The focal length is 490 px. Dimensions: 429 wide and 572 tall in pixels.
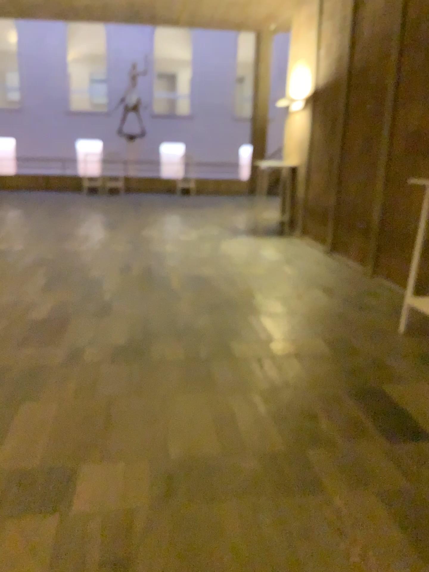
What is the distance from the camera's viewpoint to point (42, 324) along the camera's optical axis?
3.80 meters

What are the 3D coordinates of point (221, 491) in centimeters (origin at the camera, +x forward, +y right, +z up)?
(199, 3, -87)

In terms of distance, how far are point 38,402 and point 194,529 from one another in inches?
49.0

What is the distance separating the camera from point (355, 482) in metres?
2.07

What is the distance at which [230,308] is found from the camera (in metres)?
4.34

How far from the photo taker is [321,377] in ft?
9.98

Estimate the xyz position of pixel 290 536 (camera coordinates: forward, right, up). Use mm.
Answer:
(1770, 280, -935)

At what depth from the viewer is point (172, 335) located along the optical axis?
3.67 metres

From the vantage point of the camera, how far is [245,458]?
221cm

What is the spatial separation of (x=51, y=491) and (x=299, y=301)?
10.2 ft

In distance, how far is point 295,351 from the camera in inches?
135

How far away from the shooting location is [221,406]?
265 cm

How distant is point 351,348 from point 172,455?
1782 mm

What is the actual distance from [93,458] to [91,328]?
65.9 inches

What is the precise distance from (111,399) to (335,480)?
1.25 m

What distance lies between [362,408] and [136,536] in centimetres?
146

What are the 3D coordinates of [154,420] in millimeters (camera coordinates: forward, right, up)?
(2492, -305, -720)

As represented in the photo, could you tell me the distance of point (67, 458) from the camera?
2168 millimetres

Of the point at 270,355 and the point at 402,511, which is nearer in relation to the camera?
the point at 402,511
